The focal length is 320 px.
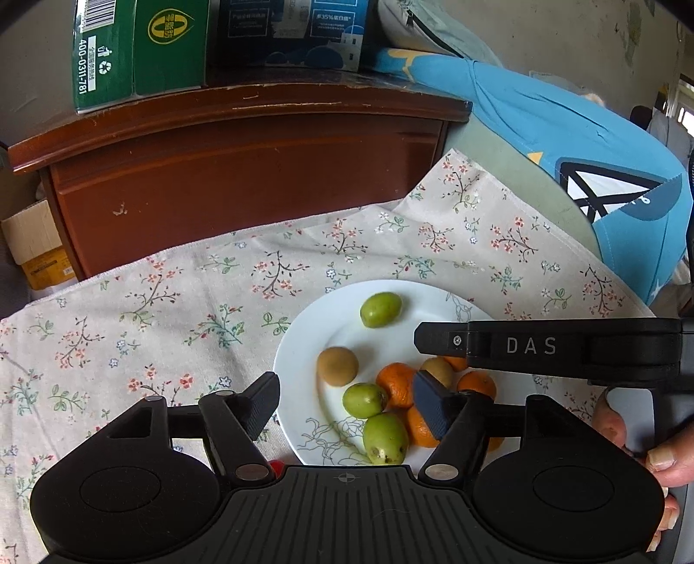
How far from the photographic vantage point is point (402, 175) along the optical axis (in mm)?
388

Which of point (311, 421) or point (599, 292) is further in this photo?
point (599, 292)

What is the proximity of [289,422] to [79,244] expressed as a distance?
0.26m

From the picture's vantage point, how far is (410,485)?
55mm

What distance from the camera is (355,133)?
311 mm

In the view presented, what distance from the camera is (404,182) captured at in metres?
0.40

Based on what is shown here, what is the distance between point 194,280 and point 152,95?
0.565 ft

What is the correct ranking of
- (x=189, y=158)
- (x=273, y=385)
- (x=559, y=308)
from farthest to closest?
(x=559, y=308)
(x=189, y=158)
(x=273, y=385)

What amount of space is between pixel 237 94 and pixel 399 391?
0.26 m

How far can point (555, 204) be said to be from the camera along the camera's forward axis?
283 mm

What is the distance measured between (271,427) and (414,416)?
0.10 meters

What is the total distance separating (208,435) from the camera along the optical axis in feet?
0.26

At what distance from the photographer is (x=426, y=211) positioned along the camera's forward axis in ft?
1.33

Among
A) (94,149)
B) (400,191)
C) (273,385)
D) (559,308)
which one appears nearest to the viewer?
(273,385)

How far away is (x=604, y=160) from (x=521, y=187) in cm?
11.1

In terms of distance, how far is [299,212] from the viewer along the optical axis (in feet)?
1.16

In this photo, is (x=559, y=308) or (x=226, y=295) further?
(x=559, y=308)

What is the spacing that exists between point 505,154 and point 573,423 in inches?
13.62

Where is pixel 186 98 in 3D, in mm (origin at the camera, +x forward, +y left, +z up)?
(195, 126, 158)

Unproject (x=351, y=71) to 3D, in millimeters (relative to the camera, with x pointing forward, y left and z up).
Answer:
(419, -6, 359)

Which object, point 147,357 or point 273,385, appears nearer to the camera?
point 273,385

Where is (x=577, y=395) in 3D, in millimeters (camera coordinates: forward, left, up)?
(242, -219, -91)

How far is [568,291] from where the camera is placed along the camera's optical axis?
29.0cm
